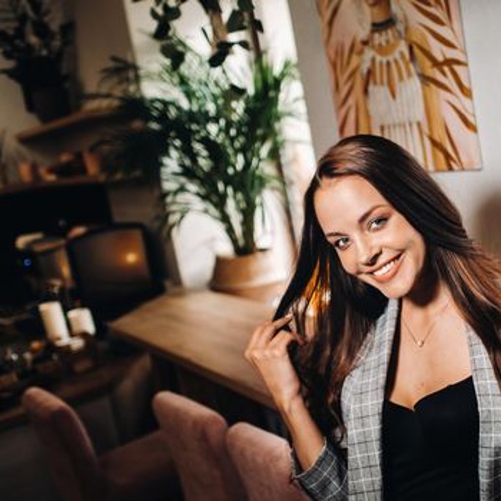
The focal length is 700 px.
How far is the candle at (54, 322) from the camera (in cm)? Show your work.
Edges: (48, 301), (60, 342)
True span ≈ 21.8 cm
Apparent span = √((60 − 48)² + (342 − 301)²) = 43 px
Distance = focal length × true span / apparent span = 700 × 21.8 / 43 = 354.9 cm
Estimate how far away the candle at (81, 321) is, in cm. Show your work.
Edges: (68, 321), (94, 321)
True span ≈ 13.4 cm
Apparent span = 94 − 68 = 26 px
Distance = focal length × true span / apparent span = 700 × 13.4 / 26 = 360.8 cm
